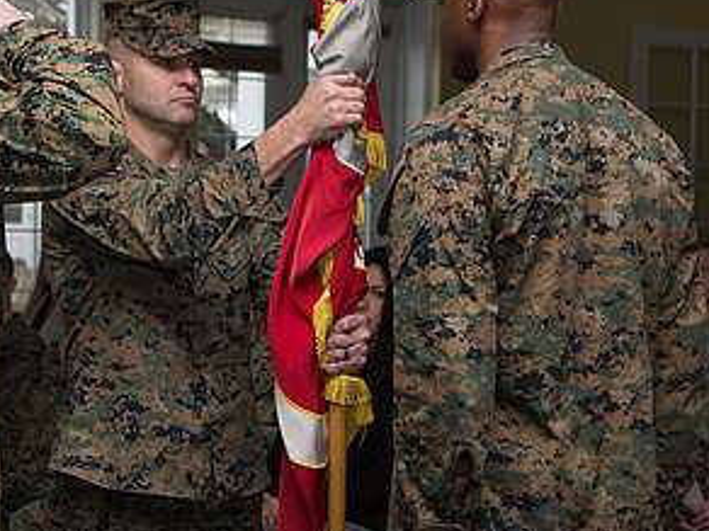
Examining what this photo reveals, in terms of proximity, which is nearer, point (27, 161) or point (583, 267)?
point (27, 161)

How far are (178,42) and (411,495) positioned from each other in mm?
984

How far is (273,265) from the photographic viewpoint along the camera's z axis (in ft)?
10.6

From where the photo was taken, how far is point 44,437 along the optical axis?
198 inches

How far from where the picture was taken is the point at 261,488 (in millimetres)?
3107

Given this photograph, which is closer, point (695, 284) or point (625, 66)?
point (695, 284)

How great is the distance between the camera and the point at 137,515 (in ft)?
9.89

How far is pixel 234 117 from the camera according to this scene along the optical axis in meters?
8.47

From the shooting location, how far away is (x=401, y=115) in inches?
354

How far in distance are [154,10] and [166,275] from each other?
1.56 feet

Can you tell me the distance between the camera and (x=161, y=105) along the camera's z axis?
10.5ft

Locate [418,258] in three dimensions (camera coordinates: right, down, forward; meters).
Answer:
(0.09, -0.01, 2.59)

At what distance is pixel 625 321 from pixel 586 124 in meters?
0.29

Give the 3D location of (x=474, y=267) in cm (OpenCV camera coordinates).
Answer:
(16, 0, 258)

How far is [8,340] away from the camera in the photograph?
17.6 ft

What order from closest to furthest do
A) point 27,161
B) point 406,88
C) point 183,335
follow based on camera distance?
point 27,161
point 183,335
point 406,88

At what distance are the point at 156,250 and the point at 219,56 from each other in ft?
18.0

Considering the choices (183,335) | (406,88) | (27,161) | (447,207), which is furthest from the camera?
(406,88)

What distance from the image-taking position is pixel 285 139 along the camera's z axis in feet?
9.13

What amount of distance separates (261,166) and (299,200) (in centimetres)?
14

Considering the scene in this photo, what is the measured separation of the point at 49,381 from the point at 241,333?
2.01 metres

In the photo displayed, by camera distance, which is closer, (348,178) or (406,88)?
(348,178)

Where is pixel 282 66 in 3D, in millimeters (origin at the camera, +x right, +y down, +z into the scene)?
(-327, -908, 8542)
